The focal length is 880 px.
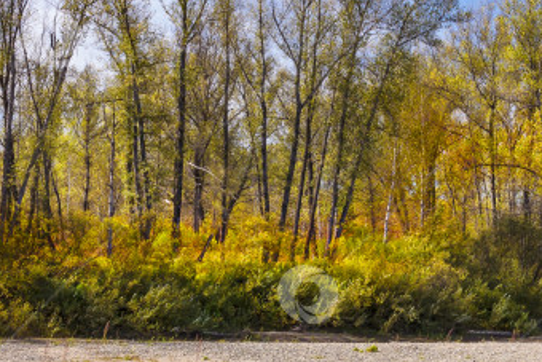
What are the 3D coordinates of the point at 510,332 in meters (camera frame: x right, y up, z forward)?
(8.03, -5.10, 28.78)

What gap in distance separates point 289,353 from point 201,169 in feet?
37.1

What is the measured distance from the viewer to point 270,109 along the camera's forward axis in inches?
1565

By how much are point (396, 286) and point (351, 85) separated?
9.64m

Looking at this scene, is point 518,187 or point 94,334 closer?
point 94,334

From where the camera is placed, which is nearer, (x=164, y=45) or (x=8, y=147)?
(x=8, y=147)

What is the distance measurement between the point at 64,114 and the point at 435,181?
16.7 m

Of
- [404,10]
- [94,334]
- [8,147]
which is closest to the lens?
[94,334]

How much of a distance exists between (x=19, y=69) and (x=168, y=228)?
1167 centimetres

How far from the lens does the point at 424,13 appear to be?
34.2 m

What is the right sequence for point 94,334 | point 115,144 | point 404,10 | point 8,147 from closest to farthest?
point 94,334, point 8,147, point 404,10, point 115,144

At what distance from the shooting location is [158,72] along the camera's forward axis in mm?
34573

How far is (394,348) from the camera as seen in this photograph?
2458 centimetres

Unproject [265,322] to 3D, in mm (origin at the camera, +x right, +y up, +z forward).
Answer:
(-141, -4224, 26448)

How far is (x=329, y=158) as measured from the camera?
122 ft

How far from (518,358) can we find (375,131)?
44.1 ft

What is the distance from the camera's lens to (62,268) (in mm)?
25715

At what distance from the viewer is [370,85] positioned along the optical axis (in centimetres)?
3468

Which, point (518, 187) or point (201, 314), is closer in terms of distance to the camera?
point (201, 314)

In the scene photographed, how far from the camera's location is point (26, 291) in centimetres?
2446

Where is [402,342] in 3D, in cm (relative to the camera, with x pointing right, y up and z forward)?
(393, -483, 2610)

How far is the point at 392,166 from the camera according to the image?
4100cm

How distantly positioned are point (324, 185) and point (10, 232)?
63.2 ft
